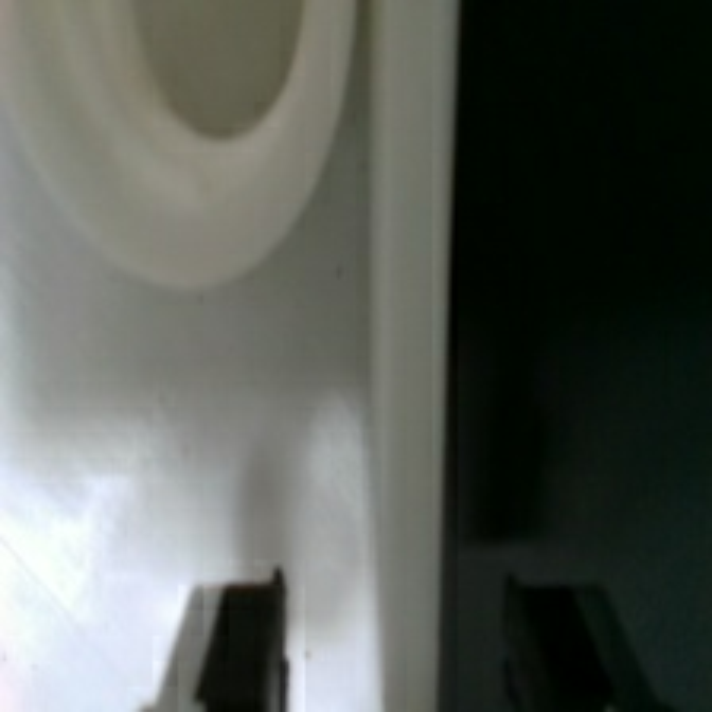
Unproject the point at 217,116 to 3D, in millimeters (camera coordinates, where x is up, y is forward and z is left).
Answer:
(21, 82, 23)

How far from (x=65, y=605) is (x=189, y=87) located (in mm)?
67

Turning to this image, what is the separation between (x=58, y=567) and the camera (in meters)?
0.102

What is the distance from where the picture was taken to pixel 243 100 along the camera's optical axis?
0.082 m

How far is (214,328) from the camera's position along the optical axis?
93mm

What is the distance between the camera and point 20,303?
0.296ft

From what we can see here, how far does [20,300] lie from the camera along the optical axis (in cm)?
9.0

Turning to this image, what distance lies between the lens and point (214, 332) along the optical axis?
0.093 metres

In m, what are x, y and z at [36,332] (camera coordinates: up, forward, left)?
(0.002, 0.092, 0.059)

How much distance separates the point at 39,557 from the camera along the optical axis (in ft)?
0.333

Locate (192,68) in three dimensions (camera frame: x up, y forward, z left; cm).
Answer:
(2.5, 8.0, 2.7)

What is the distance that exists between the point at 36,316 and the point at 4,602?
1.49 inches

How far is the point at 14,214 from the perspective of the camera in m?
0.086

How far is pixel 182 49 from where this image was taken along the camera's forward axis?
3.15 inches
